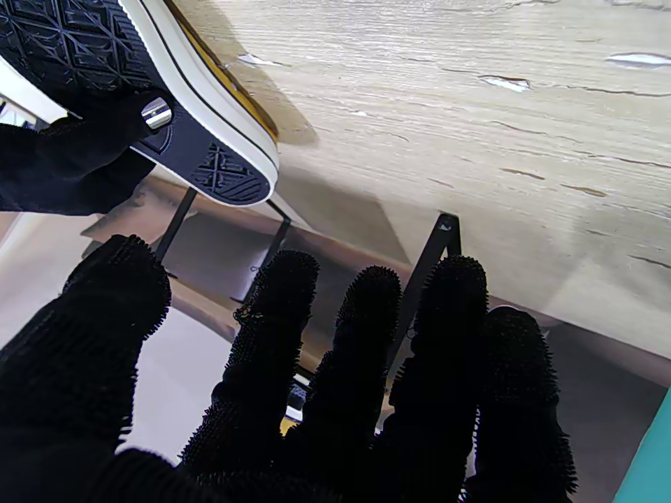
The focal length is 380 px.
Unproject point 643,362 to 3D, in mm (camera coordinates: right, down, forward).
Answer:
(318, 116, 420)

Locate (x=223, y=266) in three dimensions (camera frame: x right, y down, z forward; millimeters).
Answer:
(-199, 27, 661)

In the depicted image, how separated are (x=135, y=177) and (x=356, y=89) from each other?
0.554 ft

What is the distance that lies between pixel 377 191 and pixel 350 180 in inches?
1.05

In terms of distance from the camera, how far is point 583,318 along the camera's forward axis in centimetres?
41.4

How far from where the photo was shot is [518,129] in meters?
0.191

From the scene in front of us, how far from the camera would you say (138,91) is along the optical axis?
22.9cm

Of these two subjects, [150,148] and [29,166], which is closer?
[29,166]

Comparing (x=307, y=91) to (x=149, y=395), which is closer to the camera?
(x=307, y=91)

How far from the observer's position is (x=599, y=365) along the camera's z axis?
1.438ft

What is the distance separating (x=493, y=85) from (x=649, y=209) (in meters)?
0.107

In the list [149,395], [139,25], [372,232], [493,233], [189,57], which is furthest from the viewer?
[149,395]

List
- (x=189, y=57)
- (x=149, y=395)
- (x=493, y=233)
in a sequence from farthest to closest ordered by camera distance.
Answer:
(x=149, y=395)
(x=493, y=233)
(x=189, y=57)

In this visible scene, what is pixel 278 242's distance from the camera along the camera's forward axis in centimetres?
63.2

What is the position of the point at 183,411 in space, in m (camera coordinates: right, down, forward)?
(-0.237, 0.249, 0.567)

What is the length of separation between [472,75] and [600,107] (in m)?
0.049

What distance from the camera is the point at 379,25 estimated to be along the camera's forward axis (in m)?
0.166

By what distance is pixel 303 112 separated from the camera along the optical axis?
26.5 centimetres

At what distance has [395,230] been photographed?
421 millimetres

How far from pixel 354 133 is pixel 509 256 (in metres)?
0.178

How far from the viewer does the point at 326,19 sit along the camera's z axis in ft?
0.578

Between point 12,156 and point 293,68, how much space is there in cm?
17.1

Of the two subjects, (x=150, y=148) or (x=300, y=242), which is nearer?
(x=150, y=148)
